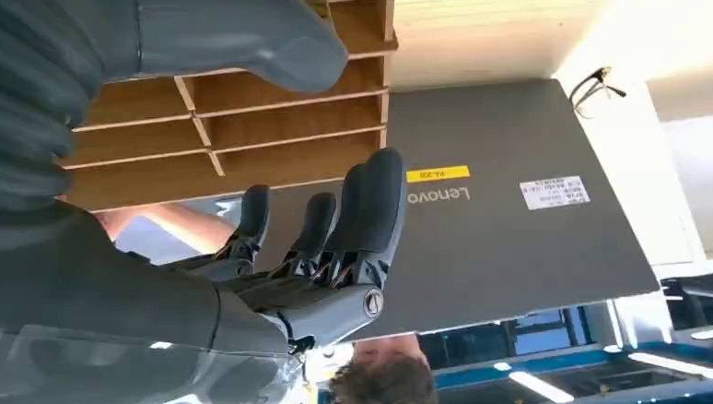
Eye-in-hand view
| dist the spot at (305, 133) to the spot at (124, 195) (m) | 0.120 |
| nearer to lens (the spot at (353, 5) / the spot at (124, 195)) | spot at (353, 5) |
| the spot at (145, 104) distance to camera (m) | 0.194 |
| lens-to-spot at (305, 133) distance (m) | 0.225 |
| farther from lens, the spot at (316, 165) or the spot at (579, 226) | spot at (579, 226) |
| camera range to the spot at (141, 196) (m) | 0.240 |
